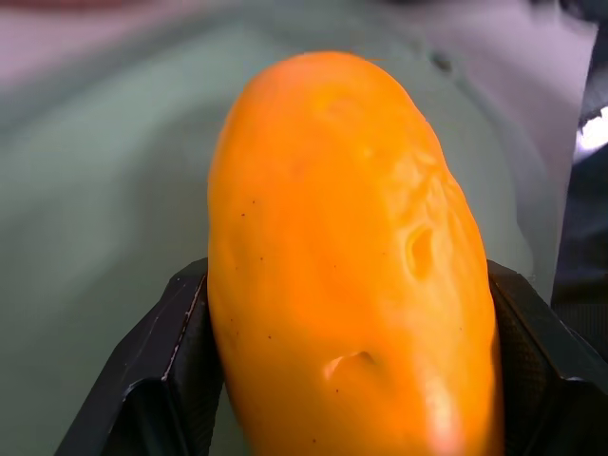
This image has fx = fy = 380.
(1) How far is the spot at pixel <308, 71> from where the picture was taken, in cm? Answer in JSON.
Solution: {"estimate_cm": 7.5}
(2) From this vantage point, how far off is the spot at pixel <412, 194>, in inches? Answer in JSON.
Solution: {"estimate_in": 2.5}
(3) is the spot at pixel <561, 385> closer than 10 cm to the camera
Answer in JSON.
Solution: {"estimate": true}
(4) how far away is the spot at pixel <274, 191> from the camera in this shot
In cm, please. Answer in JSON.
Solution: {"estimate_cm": 6.3}
